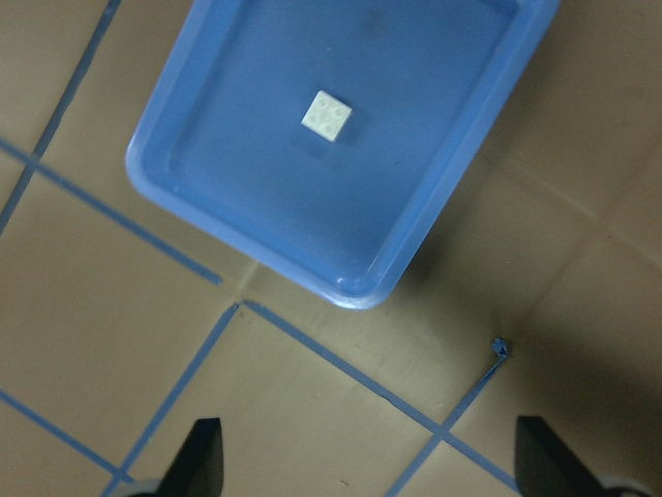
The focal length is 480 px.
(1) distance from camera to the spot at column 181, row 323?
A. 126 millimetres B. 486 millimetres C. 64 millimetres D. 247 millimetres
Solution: B
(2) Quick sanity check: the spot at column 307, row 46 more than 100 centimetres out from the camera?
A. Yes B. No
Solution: B
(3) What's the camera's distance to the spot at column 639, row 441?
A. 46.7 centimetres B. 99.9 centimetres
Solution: A
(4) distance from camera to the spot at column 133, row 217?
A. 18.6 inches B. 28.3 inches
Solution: A
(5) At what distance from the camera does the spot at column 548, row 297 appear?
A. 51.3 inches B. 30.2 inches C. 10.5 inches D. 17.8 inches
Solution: D
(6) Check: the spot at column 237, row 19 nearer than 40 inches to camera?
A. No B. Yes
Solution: B
